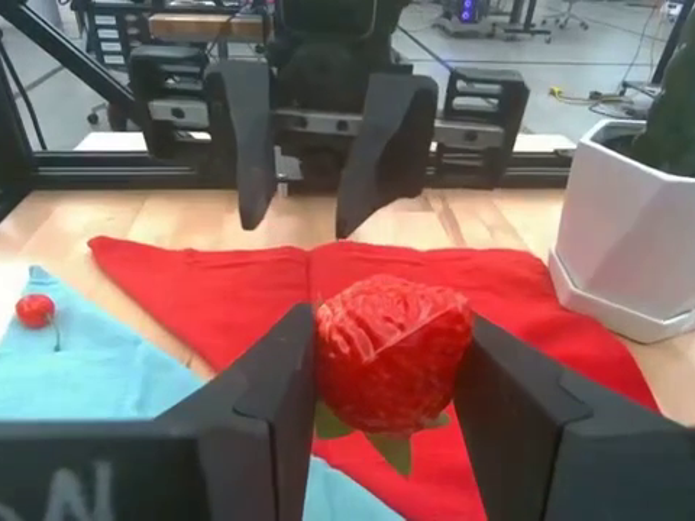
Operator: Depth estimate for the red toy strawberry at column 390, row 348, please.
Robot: 8.7 centimetres
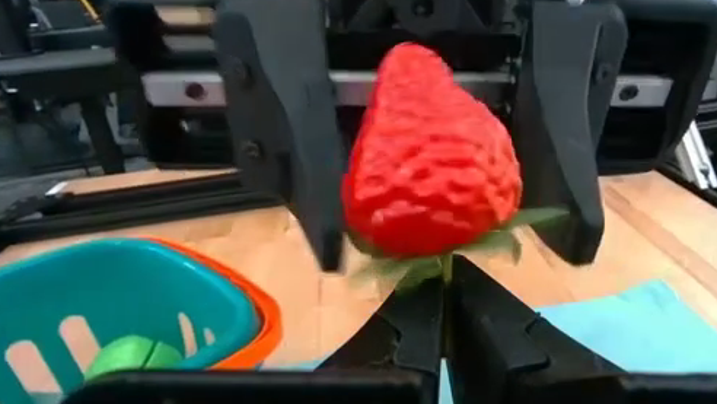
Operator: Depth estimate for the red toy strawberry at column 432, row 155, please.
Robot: 8.2 centimetres
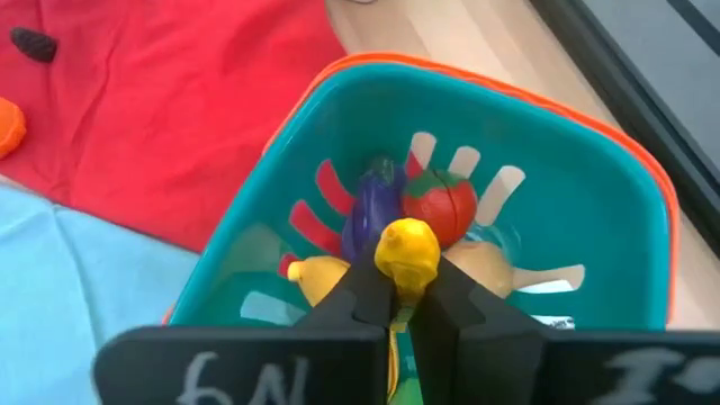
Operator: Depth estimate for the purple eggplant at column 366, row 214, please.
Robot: 21.7 centimetres
